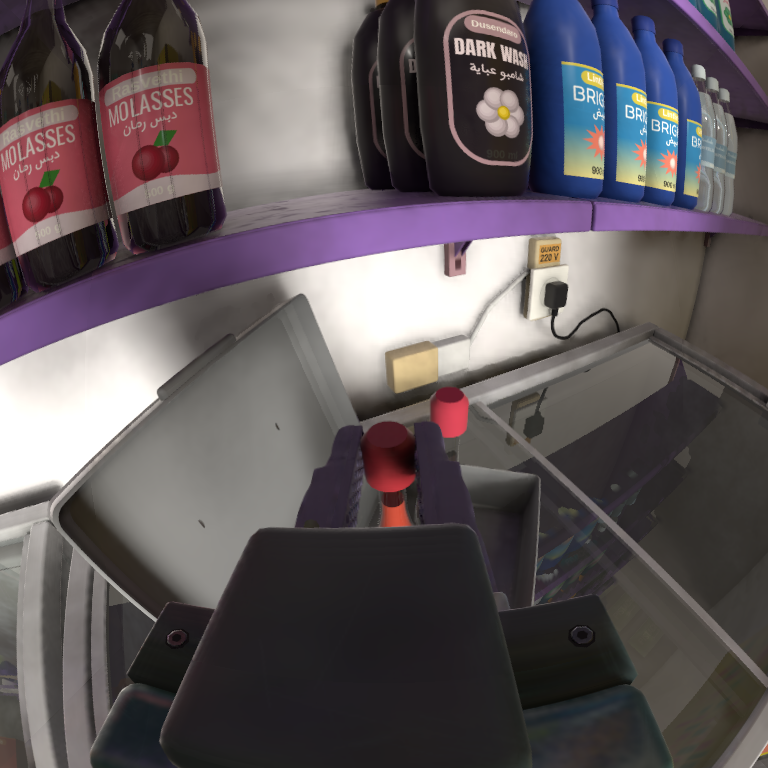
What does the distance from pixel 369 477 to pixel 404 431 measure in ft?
0.078

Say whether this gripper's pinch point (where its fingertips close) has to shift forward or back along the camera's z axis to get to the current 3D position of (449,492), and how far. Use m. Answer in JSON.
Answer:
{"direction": "back", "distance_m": 0.059}

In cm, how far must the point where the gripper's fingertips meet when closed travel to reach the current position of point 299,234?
11.5

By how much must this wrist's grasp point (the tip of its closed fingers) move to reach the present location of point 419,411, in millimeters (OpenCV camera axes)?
(45, 12, 340)

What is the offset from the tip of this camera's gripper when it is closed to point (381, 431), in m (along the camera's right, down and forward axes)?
(-0.003, -0.006, -0.018)

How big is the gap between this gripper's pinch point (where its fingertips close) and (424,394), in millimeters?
420

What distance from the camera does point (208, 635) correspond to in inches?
1.19

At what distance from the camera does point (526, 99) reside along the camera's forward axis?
0.697 feet

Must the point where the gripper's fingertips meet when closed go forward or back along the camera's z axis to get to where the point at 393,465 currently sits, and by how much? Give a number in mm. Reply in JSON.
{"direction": "back", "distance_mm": 25}

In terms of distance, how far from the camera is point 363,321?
0.479 m

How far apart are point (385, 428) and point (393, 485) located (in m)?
0.023

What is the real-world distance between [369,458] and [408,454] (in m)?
0.015

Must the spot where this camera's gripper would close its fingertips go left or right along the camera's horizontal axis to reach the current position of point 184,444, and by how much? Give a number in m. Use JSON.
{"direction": "left", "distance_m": 0.127}

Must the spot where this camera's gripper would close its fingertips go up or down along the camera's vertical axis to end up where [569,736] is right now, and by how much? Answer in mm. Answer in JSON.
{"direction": "down", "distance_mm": 20}

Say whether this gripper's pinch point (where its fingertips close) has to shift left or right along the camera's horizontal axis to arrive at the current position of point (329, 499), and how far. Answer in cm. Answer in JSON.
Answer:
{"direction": "left", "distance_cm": 1.9}

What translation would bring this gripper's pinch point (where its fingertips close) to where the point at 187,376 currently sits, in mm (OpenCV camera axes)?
(-113, -29, 29)

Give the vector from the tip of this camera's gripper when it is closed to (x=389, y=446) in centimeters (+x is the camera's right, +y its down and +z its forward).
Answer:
(0.0, -0.2, -2.6)

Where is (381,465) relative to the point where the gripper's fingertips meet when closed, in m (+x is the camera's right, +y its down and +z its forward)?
(-0.003, 0.006, -0.025)

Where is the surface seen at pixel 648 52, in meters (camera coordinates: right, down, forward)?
(0.301, -0.377, 0.238)

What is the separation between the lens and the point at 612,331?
0.737 m
